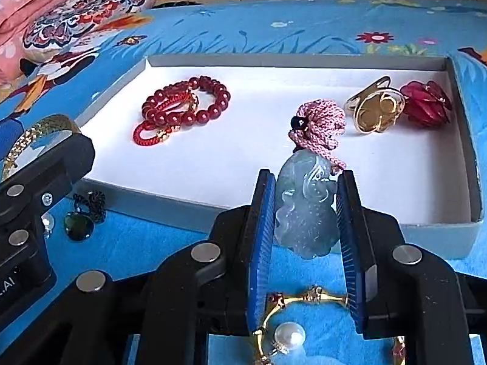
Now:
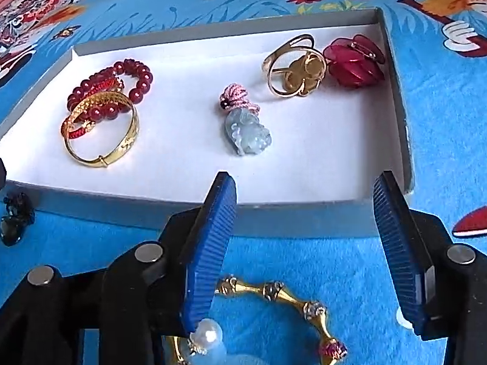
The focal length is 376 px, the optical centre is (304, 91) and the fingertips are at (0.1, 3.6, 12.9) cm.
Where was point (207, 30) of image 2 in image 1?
[283, 59]
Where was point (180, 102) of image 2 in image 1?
[254, 123]
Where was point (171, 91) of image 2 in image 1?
[246, 111]
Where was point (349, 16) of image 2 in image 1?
[419, 61]
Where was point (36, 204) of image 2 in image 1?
[109, 203]
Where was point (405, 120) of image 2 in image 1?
[475, 161]
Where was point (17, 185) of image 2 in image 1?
[90, 182]
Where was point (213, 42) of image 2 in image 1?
[288, 71]
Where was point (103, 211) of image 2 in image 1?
[178, 217]
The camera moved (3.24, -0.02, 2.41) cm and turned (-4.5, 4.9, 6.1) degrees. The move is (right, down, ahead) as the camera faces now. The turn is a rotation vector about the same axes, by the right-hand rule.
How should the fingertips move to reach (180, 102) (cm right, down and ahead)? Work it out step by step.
Same point in image 1: (254, 123)
Lens distortion: too large to triangulate
Depth by eye ≈ 26.3 cm
Right of the camera ≈ -9.1 cm
Down from the camera ≈ 0.8 cm
Offset = (right, down, depth) - fingertips = (-9.1, 0.8, 26.3) - (0.1, 3.6, 12.9) = (-9.2, -2.8, 13.4) cm
Between the fingers? no
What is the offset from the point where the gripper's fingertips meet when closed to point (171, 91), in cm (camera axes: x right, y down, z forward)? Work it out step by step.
Same point in image 1: (246, 111)
Lens distortion: too large to triangulate
Depth by eye ≈ 27.6 cm
Right of the camera ≈ -10.2 cm
Down from the camera ≈ 0.0 cm
Offset = (right, down, depth) - fingertips = (-10.2, 0.0, 27.6) - (0.1, 3.6, 12.9) = (-10.3, -3.6, 14.7) cm
Between the fingers? no
